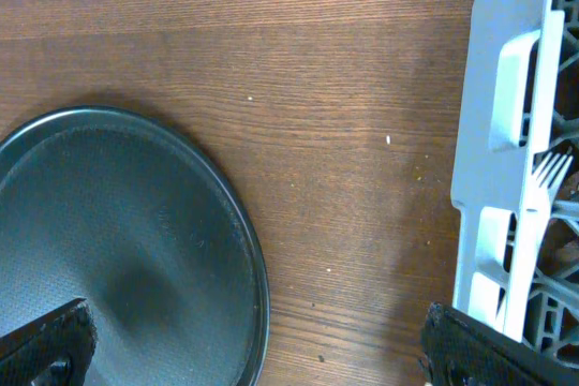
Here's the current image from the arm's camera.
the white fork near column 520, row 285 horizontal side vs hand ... Right.
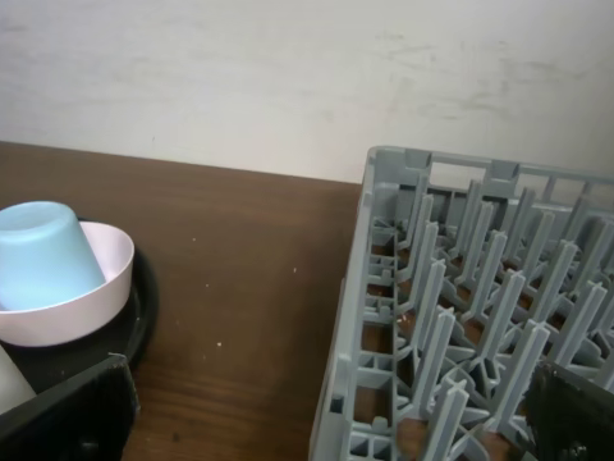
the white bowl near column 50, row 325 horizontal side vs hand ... Left.
